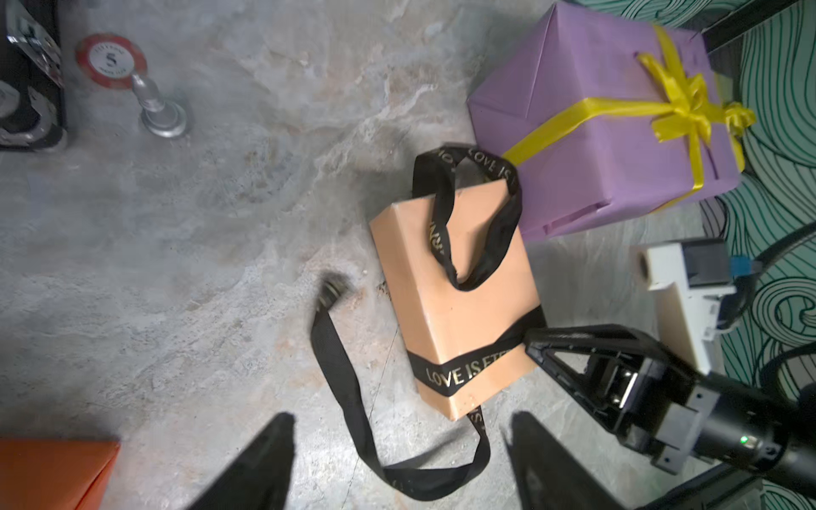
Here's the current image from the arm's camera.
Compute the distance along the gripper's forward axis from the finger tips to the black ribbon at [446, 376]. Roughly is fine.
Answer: ~10 centimetres.
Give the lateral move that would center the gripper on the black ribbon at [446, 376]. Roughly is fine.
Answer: 3 centimetres to the right.
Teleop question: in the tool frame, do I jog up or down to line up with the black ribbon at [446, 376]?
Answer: Down.
